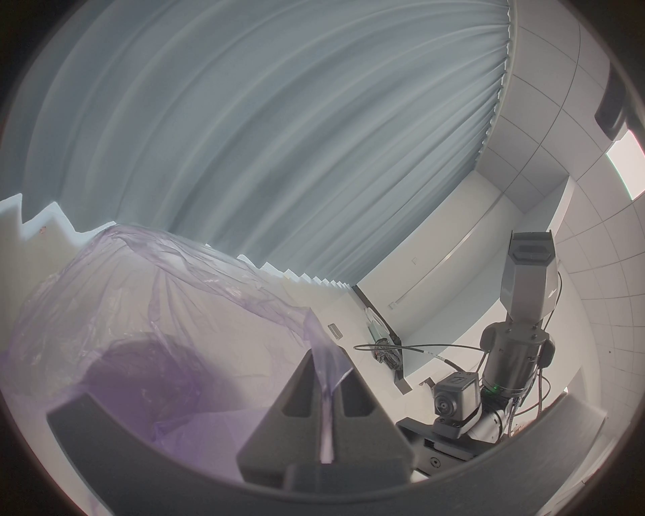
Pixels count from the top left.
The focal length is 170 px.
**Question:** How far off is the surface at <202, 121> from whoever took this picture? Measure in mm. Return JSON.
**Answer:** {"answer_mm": 301}

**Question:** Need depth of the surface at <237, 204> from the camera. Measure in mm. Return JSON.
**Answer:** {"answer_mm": 613}

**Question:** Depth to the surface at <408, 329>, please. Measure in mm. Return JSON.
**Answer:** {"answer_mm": 2268}

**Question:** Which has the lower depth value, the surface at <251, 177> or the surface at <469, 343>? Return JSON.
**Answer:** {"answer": "surface at <251, 177>"}

